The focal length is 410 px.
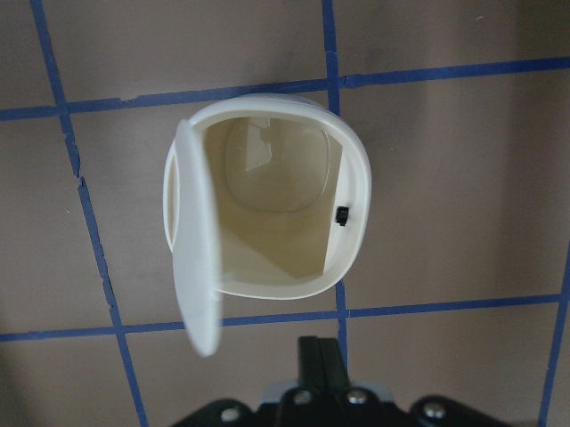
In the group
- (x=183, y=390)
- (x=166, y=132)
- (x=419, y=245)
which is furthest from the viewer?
(x=183, y=390)

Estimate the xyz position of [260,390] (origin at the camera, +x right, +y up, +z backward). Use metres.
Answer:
(-0.035, -0.212, -0.486)

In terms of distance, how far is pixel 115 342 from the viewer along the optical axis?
0.462 meters

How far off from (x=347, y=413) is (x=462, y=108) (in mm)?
334

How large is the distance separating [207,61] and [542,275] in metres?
0.398

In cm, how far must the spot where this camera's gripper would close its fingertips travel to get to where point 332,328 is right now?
30.7

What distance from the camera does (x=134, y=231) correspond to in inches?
16.30

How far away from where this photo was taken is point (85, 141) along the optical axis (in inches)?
14.99

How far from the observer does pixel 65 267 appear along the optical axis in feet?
1.405

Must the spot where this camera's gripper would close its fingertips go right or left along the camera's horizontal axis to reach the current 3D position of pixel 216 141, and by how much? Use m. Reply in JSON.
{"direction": "left", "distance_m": 0.075}

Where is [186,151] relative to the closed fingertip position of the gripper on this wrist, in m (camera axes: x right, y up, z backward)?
(-0.072, 0.095, -0.083)

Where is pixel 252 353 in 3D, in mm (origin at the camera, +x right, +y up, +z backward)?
(-43, -163, -468)

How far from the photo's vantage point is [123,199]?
402 mm

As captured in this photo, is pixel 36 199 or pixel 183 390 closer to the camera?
pixel 36 199

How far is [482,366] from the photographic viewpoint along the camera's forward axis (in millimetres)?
474

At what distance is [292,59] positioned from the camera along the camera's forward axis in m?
0.357

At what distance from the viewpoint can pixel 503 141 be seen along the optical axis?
382 mm

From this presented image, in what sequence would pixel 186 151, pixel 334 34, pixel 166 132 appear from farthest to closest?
pixel 166 132 > pixel 334 34 > pixel 186 151

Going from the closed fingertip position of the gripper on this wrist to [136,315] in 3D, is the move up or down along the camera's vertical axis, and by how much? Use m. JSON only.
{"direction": "down", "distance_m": 0.054}

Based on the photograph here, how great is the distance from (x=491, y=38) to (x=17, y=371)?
1.995ft

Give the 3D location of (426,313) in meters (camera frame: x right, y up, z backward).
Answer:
(0.148, -0.112, -0.448)

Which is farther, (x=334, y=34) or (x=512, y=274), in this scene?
(x=512, y=274)

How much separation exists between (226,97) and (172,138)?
0.210 feet

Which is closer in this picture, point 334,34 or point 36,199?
point 334,34

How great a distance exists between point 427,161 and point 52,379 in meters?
0.487

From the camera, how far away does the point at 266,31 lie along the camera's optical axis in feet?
1.145

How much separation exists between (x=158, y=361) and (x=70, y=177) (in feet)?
0.747
